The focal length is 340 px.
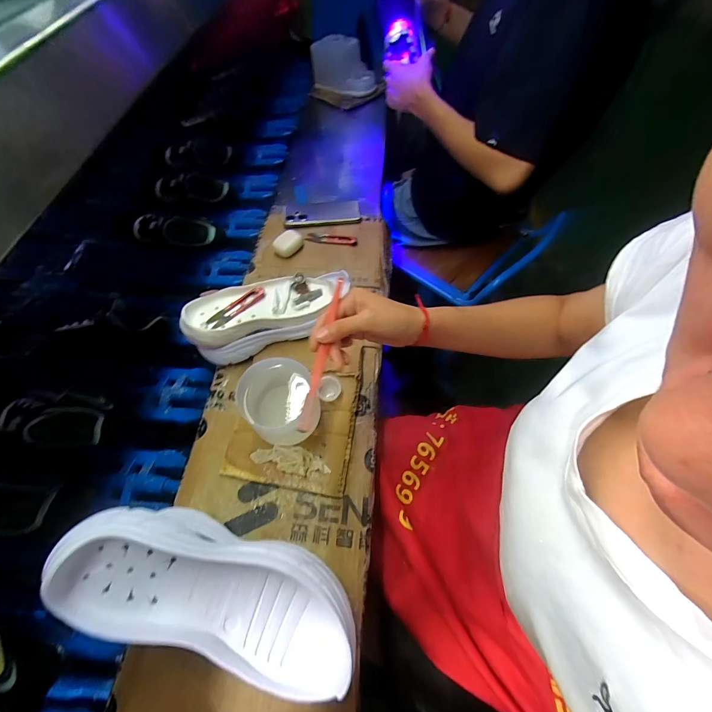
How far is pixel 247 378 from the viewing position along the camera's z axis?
42.1cm

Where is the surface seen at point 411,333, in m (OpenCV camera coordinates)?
(0.061, -0.025, 0.375)

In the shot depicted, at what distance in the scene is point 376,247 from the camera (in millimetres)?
643

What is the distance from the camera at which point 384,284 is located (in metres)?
0.613

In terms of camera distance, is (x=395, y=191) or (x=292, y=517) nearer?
(x=292, y=517)

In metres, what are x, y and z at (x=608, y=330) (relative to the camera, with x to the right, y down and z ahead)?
(0.198, -0.020, 0.272)

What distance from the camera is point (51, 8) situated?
360 millimetres

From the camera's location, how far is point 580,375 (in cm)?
27.1

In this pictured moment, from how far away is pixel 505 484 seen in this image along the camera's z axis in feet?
0.947

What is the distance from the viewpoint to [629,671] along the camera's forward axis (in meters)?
0.177

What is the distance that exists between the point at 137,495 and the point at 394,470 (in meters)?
0.366

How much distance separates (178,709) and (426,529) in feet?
1.029

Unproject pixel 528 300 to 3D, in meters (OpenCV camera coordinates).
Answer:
(0.215, -0.070, 0.428)

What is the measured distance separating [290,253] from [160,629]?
21.73 inches

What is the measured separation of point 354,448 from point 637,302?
0.333 metres

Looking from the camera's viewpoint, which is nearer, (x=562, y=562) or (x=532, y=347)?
(x=562, y=562)

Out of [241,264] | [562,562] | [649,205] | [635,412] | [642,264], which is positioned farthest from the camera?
[649,205]

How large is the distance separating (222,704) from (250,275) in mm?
576

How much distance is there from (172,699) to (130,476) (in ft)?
0.879

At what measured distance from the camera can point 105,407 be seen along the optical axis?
487 mm

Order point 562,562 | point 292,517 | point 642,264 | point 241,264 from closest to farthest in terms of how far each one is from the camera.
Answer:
1. point 562,562
2. point 642,264
3. point 292,517
4. point 241,264

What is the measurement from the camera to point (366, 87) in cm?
98.1
